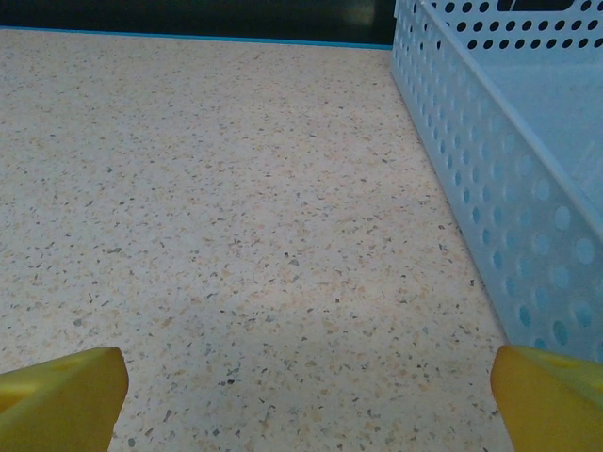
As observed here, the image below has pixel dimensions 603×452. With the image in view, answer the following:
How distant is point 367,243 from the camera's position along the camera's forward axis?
21.0cm

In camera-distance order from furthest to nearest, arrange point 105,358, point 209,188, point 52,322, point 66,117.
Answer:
point 66,117
point 209,188
point 52,322
point 105,358

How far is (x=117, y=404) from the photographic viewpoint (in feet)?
0.300

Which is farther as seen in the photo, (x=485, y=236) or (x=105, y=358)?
(x=485, y=236)

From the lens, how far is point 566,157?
26.0 centimetres

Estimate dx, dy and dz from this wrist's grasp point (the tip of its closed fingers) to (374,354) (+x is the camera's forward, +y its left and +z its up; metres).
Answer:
(0.075, -0.031, -0.022)

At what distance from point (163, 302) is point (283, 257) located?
0.215 feet

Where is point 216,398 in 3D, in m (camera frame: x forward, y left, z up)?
(0.155, 0.037, -0.071)

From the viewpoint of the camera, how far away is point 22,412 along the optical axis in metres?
0.063

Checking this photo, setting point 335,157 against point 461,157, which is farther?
point 335,157

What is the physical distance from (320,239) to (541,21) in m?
0.296

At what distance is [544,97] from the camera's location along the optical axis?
0.311 metres

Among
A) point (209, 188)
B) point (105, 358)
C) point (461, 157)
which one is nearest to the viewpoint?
point (105, 358)

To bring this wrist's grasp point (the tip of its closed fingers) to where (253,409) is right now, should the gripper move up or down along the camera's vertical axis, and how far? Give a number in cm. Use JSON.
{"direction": "down", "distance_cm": 4.0}

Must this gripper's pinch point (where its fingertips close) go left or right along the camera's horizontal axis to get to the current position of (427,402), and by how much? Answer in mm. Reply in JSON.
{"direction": "right", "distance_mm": 51}

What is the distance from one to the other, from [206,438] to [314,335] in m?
0.062

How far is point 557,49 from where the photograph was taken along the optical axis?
1.106ft

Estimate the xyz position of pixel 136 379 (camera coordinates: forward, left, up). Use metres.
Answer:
(0.160, 0.073, -0.066)

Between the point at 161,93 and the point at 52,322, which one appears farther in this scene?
the point at 161,93

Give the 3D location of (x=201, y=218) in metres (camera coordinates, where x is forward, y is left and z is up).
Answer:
(0.222, 0.061, 0.007)

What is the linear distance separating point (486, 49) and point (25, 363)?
1.343 ft

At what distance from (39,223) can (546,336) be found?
10.56 inches

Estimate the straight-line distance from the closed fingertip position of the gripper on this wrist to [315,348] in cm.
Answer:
7.9

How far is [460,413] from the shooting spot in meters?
0.151

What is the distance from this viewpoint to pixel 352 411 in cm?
15.2

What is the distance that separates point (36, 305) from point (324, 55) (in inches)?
12.72

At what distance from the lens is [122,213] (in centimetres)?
22.5
